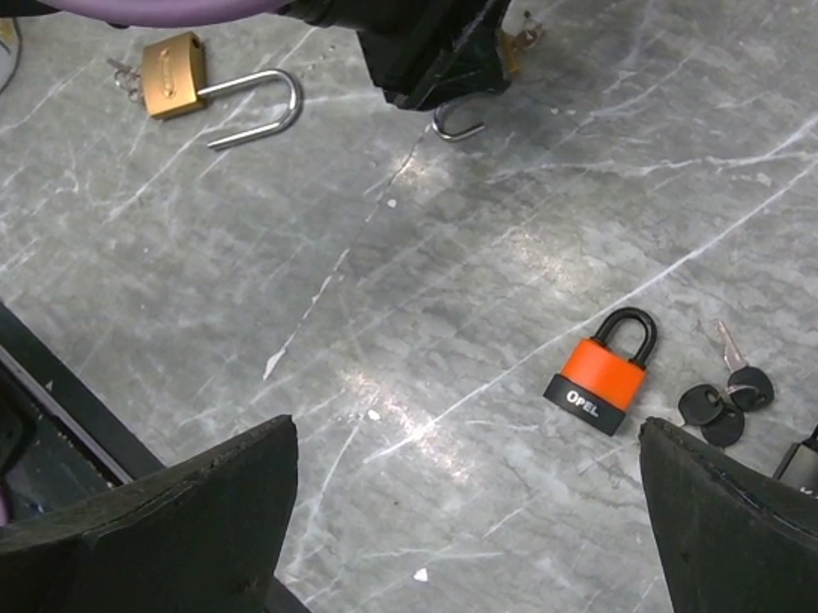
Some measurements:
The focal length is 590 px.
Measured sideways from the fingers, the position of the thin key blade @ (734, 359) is 14 cm right.
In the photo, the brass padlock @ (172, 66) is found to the left of the gripper.
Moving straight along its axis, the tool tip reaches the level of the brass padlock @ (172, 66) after 37 cm.
